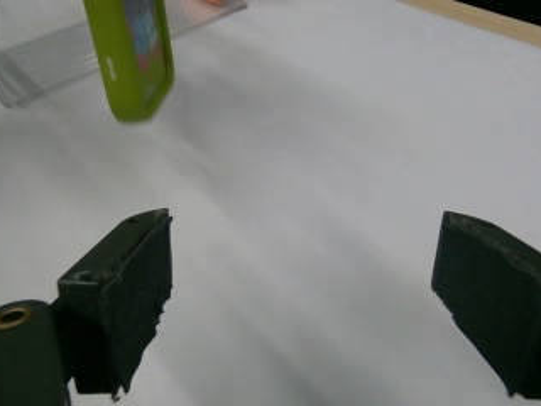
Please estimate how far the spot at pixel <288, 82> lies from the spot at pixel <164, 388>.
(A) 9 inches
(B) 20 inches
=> (A) 9 inches
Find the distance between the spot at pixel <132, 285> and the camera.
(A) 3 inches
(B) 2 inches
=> (A) 3 inches
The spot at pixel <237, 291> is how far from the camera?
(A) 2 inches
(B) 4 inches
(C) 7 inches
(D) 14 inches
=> (C) 7 inches
